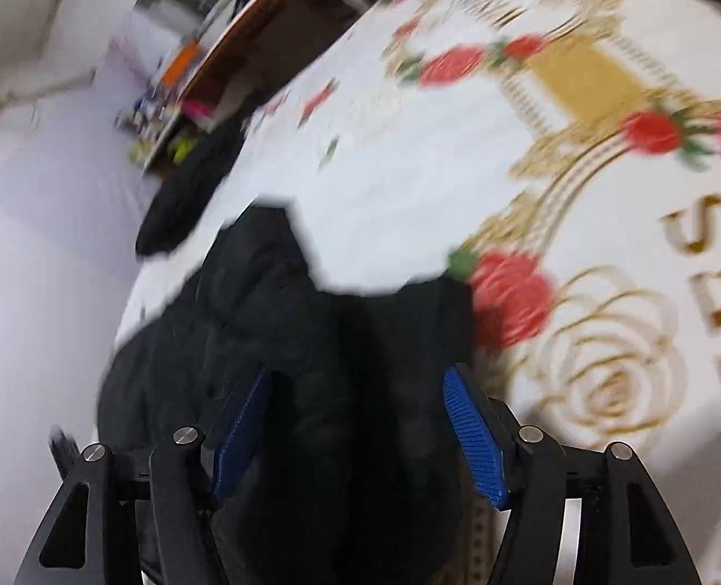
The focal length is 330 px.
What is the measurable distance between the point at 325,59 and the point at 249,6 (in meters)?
0.402

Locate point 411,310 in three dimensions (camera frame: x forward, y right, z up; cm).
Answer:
(17.2, 2.7, -0.9)

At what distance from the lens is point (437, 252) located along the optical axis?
0.760 feet

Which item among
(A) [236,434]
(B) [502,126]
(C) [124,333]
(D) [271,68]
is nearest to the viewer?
(A) [236,434]

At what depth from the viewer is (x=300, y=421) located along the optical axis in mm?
128

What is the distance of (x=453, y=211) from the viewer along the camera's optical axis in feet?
0.776

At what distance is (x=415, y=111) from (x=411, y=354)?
0.932ft

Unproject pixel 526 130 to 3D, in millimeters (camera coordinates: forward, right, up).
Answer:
(214, 131, 125)

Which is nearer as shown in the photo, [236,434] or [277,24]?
[236,434]

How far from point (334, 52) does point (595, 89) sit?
76.4cm

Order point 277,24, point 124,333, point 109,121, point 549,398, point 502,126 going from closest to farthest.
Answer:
point 549,398 < point 502,126 < point 124,333 < point 277,24 < point 109,121

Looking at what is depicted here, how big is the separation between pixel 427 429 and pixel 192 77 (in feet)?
4.451

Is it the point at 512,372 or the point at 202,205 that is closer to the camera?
the point at 512,372

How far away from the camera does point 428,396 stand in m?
0.145

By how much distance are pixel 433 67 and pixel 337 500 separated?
17.38 inches

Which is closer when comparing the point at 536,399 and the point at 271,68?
the point at 536,399

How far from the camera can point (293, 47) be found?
1.230 m

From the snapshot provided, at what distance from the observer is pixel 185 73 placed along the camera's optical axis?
4.506 feet

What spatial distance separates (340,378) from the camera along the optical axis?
143mm

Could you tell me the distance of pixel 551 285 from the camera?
0.165 meters

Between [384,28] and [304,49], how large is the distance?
0.941 m

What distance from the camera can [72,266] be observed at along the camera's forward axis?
115.7 cm

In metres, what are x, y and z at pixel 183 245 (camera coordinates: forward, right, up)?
(0.789, -0.469, 0.123)
